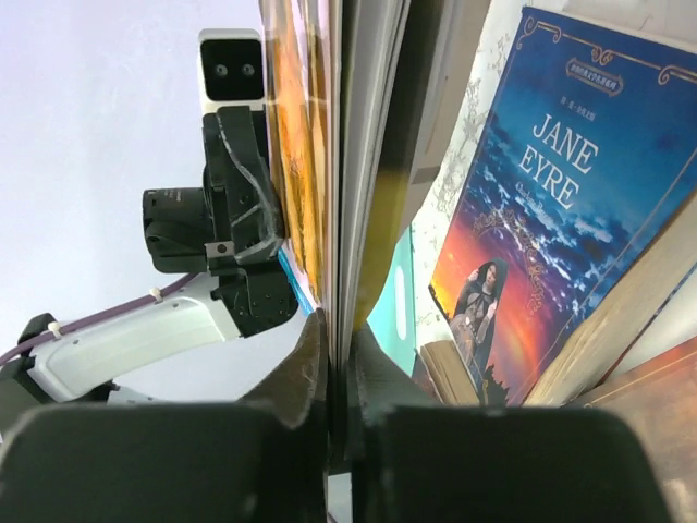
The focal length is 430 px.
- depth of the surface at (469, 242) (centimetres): 30
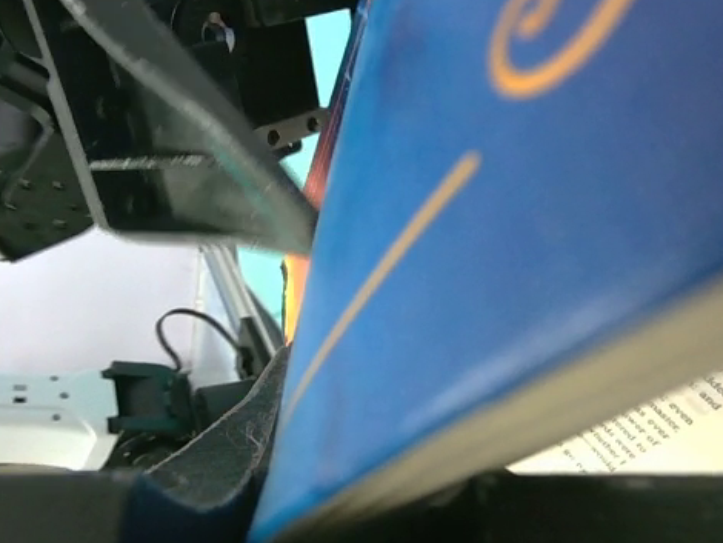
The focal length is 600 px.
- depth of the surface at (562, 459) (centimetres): 23
